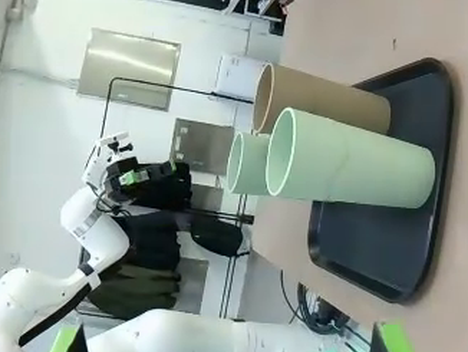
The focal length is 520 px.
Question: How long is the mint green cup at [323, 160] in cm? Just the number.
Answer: 17.3

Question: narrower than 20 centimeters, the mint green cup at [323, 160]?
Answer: yes

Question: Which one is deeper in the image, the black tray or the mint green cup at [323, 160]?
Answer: black tray

